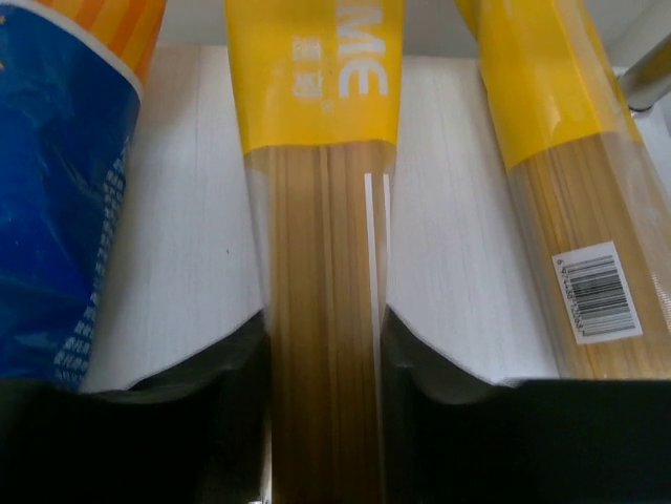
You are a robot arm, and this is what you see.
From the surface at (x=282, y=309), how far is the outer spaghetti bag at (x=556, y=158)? Approx. 13.7 cm.
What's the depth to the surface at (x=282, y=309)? Approx. 11.6 cm.
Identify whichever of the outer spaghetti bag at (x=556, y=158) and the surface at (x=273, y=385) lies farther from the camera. The outer spaghetti bag at (x=556, y=158).
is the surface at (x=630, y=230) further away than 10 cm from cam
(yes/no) Yes.
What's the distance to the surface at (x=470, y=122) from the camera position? Approx. 21.8 cm.
